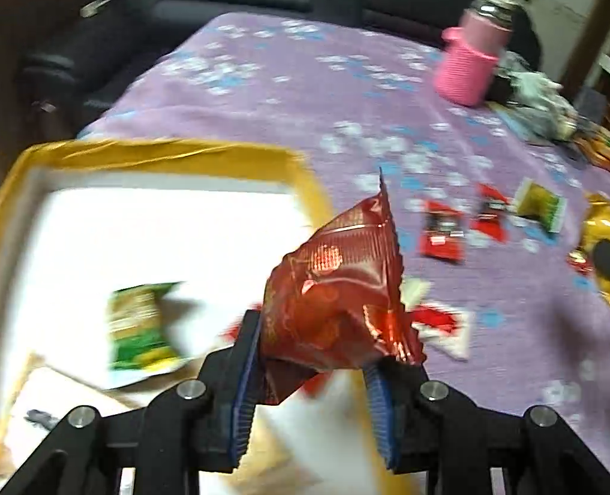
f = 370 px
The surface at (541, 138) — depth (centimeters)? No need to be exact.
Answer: Roughly 48 centimeters
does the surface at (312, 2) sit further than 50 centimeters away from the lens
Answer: Yep
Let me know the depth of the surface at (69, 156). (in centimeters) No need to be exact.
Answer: Roughly 23 centimeters
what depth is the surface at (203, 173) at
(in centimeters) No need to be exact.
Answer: Roughly 27 centimeters
